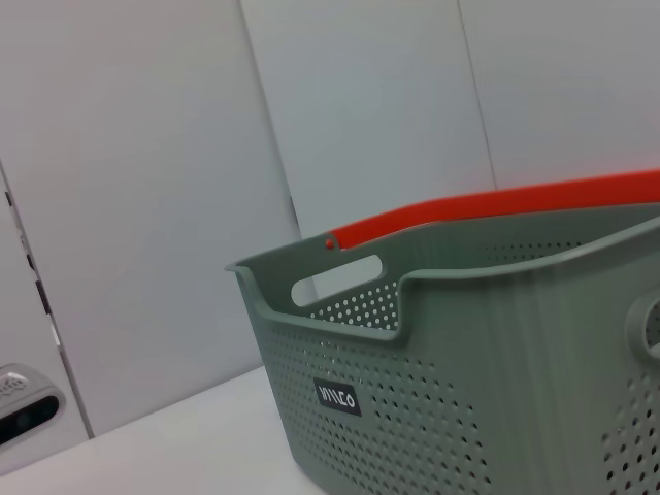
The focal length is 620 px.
Q: Give the depth of the surface at (480, 45) relative to the camera. Reply in plain English.
A: I'd estimate 58.6 centimetres.
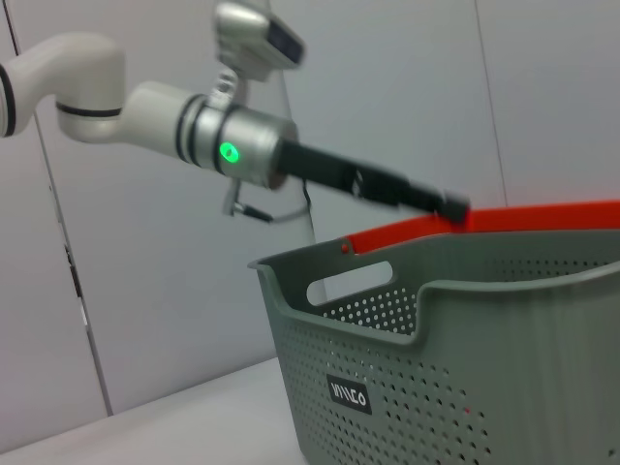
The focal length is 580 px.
Q: Give the depth of the surface at (583, 209) relative to the camera. Reply in plain English.
A: I'd estimate 52.3 centimetres.
